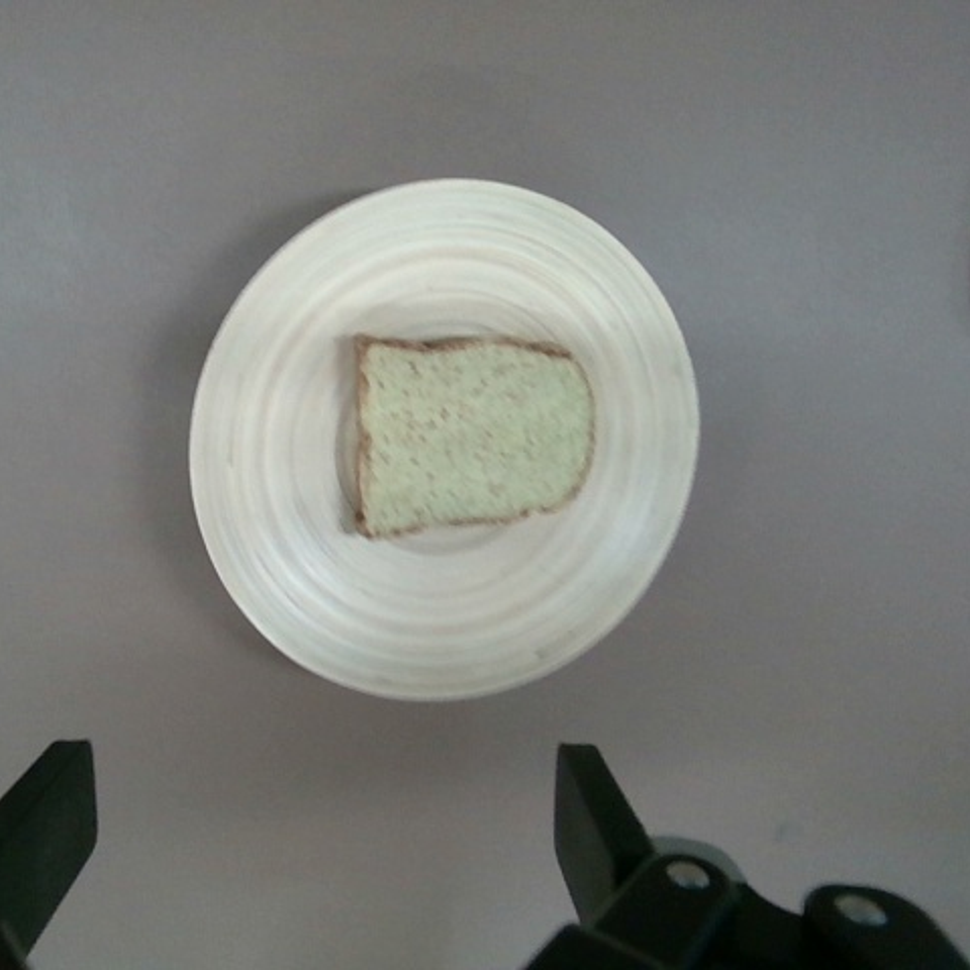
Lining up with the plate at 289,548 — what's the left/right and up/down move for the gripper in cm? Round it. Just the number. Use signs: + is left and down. (4, 0)
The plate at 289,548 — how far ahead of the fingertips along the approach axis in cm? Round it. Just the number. 30
